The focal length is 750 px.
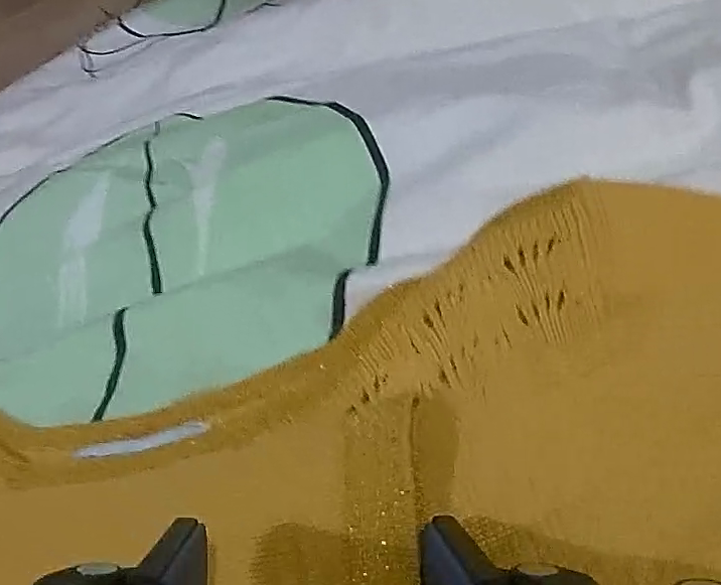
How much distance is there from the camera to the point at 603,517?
0.136 meters

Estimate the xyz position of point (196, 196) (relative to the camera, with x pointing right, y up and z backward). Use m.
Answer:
(-0.066, 0.040, -0.301)

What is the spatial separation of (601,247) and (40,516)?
0.181 metres

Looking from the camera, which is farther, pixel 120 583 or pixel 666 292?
pixel 666 292

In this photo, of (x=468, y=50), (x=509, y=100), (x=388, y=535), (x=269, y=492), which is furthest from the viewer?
(x=468, y=50)

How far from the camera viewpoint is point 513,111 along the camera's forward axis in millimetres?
256

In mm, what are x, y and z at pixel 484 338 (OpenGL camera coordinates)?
(31, -11, -183)

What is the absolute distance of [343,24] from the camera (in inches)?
15.73

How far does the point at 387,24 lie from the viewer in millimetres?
381

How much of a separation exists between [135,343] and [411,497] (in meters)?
0.143

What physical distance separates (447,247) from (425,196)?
2.6 cm

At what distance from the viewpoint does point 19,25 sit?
79.6 centimetres

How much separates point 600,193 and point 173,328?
15.1cm

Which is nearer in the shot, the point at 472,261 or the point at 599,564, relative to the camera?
the point at 599,564

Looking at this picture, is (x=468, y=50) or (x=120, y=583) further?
(x=468, y=50)

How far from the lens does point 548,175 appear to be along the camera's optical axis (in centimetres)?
23.2

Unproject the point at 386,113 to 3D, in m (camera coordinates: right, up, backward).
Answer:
(0.010, 0.068, -0.282)

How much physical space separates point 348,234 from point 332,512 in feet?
0.364

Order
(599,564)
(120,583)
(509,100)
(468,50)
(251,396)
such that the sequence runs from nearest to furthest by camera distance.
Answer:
(120,583) → (599,564) → (251,396) → (509,100) → (468,50)

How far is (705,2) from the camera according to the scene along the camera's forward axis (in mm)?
280

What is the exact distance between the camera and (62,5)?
0.776m

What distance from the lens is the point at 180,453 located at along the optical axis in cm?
21.0

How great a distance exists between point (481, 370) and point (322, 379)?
1.89 inches
